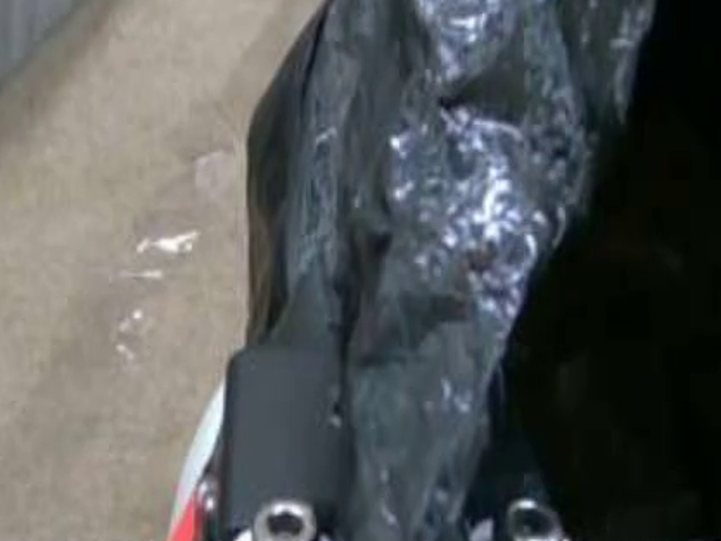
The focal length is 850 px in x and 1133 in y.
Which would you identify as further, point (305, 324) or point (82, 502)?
point (82, 502)

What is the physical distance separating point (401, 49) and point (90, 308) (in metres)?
0.502

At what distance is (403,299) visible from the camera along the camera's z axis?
106 mm

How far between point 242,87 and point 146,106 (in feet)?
0.294

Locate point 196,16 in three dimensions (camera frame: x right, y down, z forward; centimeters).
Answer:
(-15.3, -17.7, 78.2)

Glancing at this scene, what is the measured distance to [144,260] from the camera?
616 millimetres

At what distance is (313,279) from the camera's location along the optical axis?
0.124 m

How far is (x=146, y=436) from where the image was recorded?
53.8 centimetres

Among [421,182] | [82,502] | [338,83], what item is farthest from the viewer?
[82,502]

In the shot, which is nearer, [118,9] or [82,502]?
[82,502]

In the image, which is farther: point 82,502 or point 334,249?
point 82,502

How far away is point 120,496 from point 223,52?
14.16 inches

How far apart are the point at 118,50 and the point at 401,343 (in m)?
0.681

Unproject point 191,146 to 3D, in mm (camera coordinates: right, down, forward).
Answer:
(-140, -77, 690)

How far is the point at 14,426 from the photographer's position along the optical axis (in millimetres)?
517

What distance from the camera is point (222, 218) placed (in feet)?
2.151

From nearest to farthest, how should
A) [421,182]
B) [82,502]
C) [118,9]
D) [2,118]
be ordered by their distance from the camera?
[421,182] → [82,502] → [2,118] → [118,9]

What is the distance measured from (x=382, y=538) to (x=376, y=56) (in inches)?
2.14

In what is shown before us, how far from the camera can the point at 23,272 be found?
58.3 centimetres

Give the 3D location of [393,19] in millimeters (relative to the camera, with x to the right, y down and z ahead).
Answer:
(5, -27, 124)

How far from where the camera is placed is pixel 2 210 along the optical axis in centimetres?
60.7

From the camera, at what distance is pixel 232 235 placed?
0.652m

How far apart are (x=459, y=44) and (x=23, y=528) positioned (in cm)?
44.7
